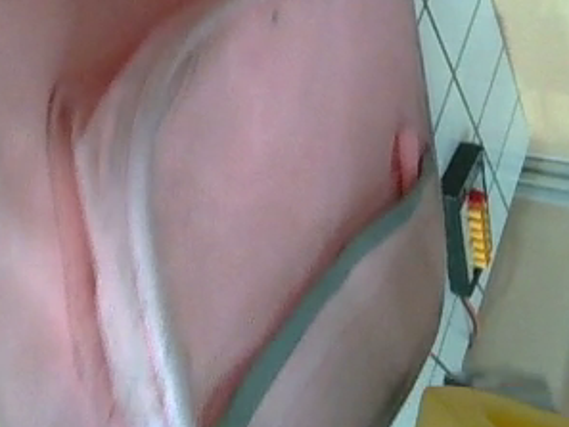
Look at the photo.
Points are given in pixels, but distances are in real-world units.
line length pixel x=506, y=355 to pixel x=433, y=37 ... 0.44m
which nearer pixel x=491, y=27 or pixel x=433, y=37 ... pixel x=433, y=37
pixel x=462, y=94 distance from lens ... 0.68m
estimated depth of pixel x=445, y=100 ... 0.65m
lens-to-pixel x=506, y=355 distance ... 0.90m
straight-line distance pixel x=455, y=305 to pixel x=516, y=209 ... 0.23m
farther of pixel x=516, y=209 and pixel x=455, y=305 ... pixel x=516, y=209
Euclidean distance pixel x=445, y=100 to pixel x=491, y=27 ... 0.12m
